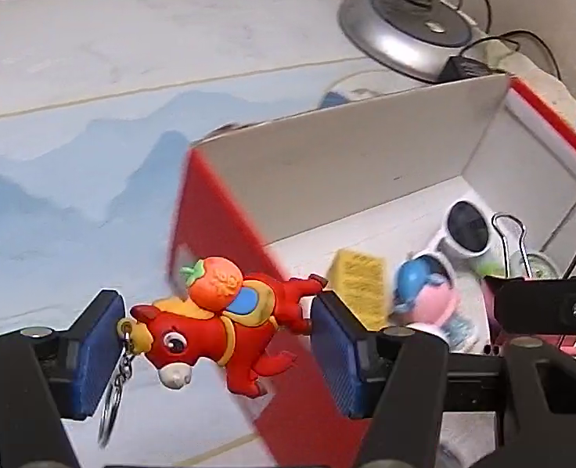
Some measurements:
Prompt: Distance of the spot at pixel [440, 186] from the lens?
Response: I'd say 47.5 centimetres.

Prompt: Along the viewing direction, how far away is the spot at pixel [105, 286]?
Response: The camera is 33.8 centimetres from the spot at pixel [105, 286].

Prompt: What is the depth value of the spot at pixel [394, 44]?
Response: It's about 58.1 centimetres away.

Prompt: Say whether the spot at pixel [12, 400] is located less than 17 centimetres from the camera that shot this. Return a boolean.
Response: True

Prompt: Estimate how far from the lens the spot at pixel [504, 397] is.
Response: 9.1 centimetres, roughly.

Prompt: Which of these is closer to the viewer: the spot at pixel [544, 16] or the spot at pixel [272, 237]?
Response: It's the spot at pixel [272, 237].

